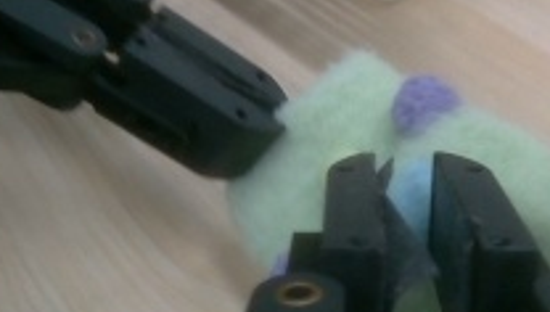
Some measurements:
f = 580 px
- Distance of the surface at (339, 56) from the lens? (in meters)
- Roughly 0.21 meters from the viewpoint.
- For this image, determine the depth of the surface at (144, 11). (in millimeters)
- 148 millimeters or so.
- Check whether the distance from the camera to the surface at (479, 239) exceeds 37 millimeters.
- yes
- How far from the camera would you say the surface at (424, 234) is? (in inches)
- 4 inches or so.
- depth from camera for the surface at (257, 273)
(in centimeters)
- Close to 17 centimeters.
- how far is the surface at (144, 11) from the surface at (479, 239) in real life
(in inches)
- Roughly 4 inches in a straight line.
